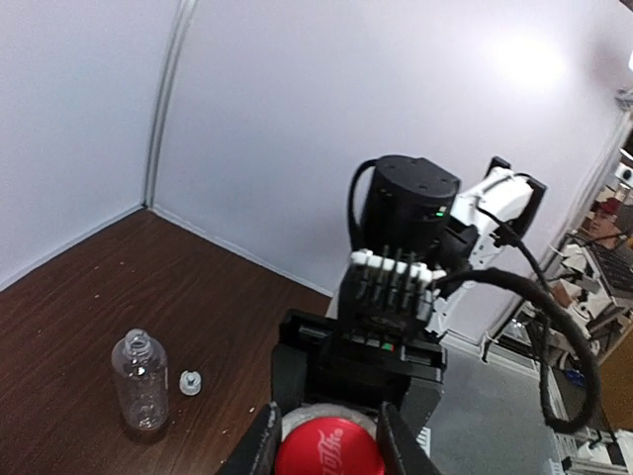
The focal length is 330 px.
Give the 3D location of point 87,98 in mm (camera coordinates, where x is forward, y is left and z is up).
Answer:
(507, 478, 298)

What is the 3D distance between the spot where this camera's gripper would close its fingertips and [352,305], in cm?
4.4

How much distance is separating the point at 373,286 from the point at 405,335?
0.132 ft

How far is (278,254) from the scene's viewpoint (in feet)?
2.753

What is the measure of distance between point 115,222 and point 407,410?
32.36 inches

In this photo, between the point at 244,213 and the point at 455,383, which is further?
the point at 244,213

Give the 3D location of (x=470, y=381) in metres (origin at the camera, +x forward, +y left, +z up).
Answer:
(0.680, -0.336, -0.311)

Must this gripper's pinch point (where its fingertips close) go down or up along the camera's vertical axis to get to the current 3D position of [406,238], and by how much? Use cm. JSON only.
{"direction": "up", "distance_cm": 5.8}

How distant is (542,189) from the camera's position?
15.05 inches

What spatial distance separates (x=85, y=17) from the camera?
396 mm

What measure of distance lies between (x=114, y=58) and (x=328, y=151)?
517mm

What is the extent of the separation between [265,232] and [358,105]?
1.244ft

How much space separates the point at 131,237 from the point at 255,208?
1.042 ft

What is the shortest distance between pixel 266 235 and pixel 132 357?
21.30 inches

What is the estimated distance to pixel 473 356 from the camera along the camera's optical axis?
29.95 inches

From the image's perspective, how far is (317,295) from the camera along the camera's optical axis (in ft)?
2.548

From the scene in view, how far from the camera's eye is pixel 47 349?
0.390 meters

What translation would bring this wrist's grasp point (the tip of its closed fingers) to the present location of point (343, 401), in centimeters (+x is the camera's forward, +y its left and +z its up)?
(10.1, -1.0, -4.4)

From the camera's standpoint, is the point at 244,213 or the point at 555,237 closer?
the point at 555,237

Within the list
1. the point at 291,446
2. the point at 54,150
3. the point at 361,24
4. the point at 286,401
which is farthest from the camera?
the point at 361,24

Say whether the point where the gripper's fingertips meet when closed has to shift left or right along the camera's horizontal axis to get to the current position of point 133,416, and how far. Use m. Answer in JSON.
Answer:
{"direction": "left", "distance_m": 0.254}

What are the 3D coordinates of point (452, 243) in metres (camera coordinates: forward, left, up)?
(0.283, -0.114, 0.003)

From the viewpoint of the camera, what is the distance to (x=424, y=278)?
0.120 metres

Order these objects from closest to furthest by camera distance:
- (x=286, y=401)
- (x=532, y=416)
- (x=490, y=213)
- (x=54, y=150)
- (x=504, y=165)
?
(x=286, y=401) < (x=490, y=213) < (x=504, y=165) < (x=54, y=150) < (x=532, y=416)

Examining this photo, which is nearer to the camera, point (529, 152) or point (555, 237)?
point (529, 152)

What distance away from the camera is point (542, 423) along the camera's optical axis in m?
0.613

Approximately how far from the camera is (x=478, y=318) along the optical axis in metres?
0.786
